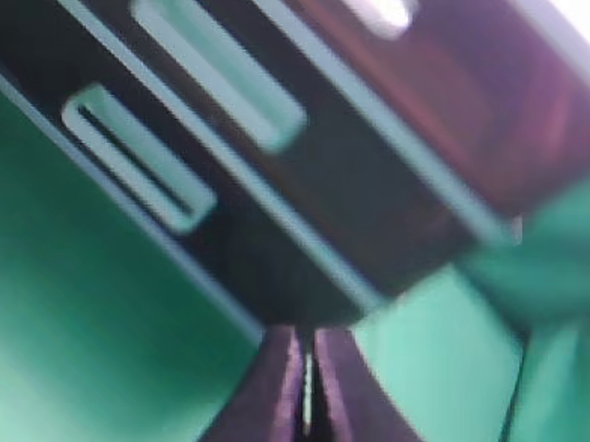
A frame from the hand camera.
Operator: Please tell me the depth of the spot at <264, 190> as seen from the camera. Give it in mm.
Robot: 440 millimeters from the camera.
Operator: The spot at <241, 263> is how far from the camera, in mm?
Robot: The spot at <241, 263> sits about 488 millimeters away.
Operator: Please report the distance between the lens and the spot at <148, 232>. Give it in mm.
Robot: Somewhere near 502 millimeters.
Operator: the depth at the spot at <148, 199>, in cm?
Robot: Close to 44.2 centimeters.
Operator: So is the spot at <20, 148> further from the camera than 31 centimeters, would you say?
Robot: yes
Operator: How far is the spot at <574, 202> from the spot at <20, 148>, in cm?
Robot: approx 42.5 centimeters
